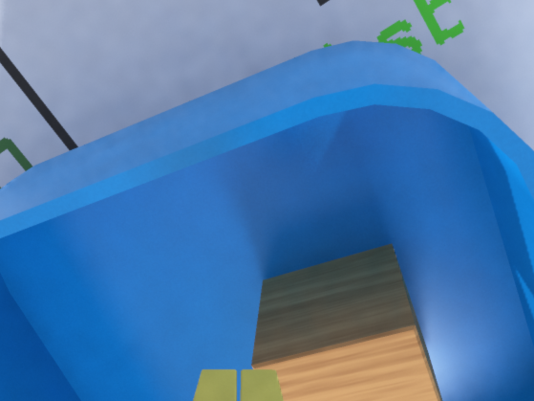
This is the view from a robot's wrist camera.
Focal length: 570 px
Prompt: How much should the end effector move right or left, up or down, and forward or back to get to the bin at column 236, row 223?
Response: left 2 millimetres / up 2 millimetres / forward 93 millimetres

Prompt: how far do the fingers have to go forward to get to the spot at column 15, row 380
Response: about 81 millimetres

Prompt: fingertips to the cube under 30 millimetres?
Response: no

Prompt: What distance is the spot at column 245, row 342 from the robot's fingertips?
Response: about 109 millimetres

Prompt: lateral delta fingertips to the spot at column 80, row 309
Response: left 67 millimetres

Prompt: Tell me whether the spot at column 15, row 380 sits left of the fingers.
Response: yes

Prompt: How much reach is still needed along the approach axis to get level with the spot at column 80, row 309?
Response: about 102 millimetres

